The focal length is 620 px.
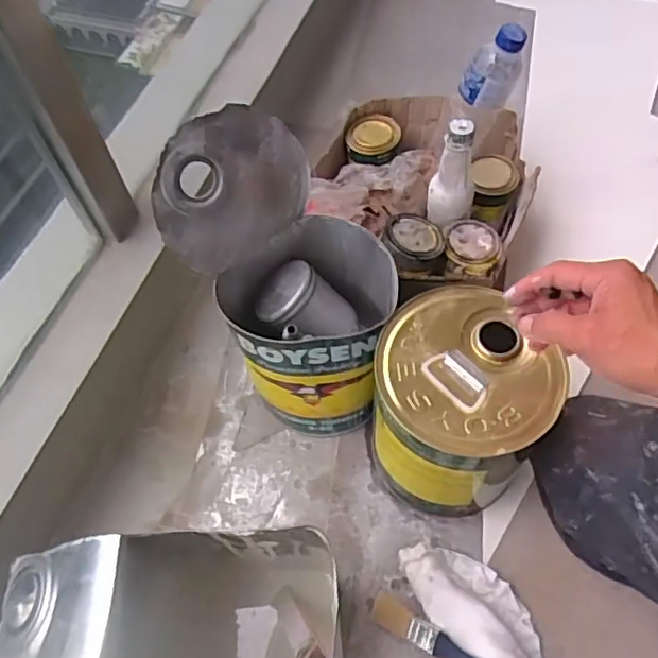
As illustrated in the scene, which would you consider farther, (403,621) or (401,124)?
(401,124)

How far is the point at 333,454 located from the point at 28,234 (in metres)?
0.41

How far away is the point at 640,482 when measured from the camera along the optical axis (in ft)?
1.66

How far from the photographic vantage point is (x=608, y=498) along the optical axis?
1.743 ft

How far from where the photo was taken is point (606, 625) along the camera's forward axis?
592 mm

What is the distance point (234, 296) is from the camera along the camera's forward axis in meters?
0.64

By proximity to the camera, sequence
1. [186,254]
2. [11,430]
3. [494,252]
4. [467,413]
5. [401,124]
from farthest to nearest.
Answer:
[401,124]
[494,252]
[11,430]
[186,254]
[467,413]

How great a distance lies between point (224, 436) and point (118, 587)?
311mm

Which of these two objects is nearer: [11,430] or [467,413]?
[467,413]

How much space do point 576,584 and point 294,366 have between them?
1.150 ft

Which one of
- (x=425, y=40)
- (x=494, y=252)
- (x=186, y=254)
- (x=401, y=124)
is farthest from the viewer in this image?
(x=425, y=40)

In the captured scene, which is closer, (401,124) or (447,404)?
(447,404)

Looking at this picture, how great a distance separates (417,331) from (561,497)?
20.6cm

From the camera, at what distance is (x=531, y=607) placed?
2.002 ft

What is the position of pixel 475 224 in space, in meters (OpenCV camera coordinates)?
(0.176, -0.125, 0.745)

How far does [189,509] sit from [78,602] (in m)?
0.26

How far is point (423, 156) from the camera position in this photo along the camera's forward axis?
0.78 metres

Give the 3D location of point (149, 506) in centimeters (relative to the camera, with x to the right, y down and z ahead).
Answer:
(-20.0, 19.8, 69.3)

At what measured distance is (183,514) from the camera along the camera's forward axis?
677 mm

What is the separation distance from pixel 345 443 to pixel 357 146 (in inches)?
14.93

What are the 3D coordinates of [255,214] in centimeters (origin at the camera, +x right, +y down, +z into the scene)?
(-7.0, -10.8, 59.0)

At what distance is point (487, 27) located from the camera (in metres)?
1.08

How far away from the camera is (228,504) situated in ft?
2.26
